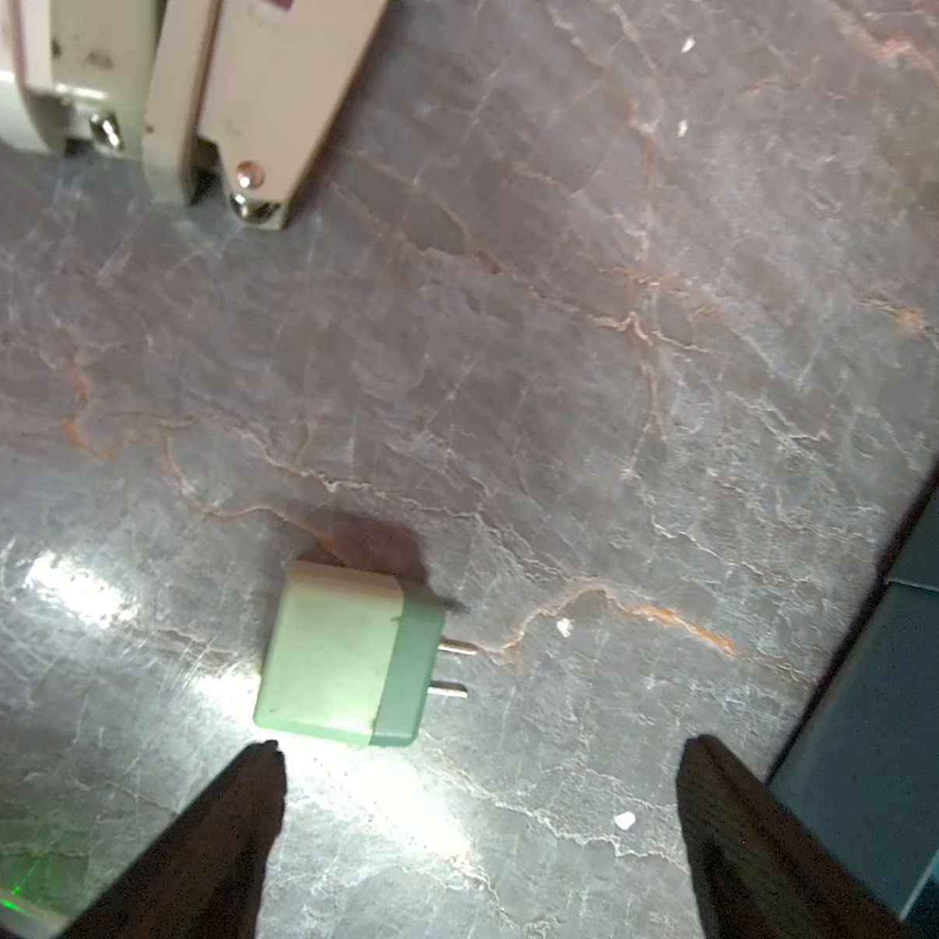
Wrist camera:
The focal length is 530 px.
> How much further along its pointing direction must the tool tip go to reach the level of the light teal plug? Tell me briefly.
To be level with the light teal plug, the gripper must still advance 4.3 cm.
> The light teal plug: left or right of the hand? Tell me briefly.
To center on the light teal plug, the arm must translate left.
